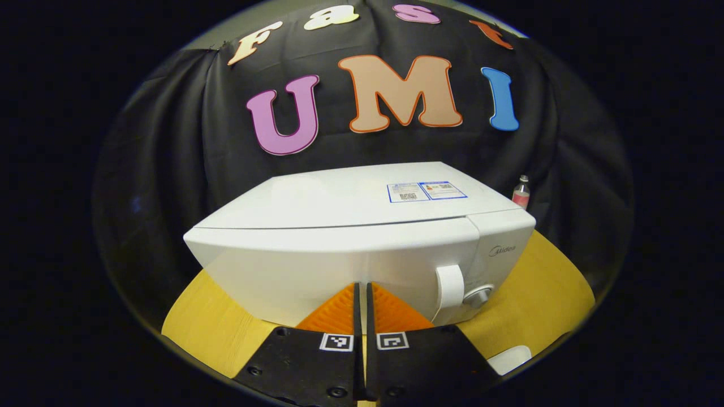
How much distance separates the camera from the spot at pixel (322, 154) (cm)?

~52 centimeters

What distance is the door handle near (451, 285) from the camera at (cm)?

~11 centimeters

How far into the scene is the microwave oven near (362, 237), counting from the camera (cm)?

~12 centimeters

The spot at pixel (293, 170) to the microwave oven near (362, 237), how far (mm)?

~518 millimeters

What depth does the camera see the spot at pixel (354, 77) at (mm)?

~392 millimeters

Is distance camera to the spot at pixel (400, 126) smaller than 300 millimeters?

Nope

